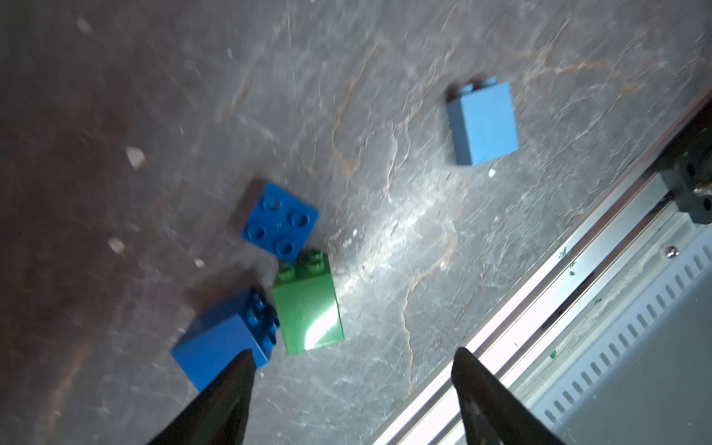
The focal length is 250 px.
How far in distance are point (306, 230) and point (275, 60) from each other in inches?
3.53

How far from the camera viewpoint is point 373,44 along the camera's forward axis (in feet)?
0.478

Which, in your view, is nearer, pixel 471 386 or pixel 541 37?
pixel 471 386

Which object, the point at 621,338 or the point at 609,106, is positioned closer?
the point at 609,106

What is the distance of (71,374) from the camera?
150 millimetres

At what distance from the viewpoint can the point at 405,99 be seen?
0.506 feet

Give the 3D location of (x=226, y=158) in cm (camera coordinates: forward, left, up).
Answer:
(14.3, 7.3, 3.3)

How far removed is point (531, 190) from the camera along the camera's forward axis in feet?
0.589

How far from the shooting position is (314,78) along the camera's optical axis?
0.471ft

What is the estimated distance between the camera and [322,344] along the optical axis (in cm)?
13.7

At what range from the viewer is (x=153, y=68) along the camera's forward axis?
0.130 meters

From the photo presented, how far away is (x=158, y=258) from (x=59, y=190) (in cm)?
5.6

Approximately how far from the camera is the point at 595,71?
0.172 metres

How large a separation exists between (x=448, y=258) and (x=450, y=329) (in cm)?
5.3

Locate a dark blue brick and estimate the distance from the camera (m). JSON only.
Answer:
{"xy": [215, 342], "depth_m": 0.129}

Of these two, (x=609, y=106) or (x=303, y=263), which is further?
(x=609, y=106)

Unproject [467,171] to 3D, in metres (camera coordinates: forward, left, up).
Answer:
(0.169, -0.077, 0.031)

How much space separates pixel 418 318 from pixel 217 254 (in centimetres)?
14.1
